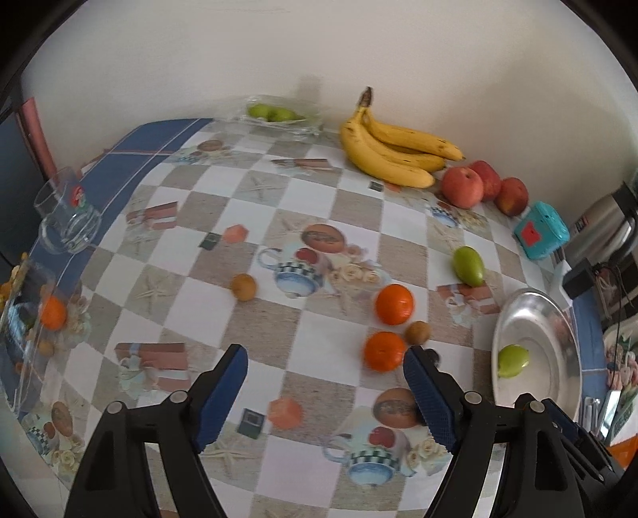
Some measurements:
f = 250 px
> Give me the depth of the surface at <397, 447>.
7.2 inches.
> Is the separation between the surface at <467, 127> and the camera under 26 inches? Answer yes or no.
Yes.
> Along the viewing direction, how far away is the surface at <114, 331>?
7.7 inches.
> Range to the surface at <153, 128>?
16.4 inches.
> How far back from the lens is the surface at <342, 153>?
15.3 inches.
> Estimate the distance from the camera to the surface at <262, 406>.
7.5 inches.
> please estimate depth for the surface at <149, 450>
5.8 inches.
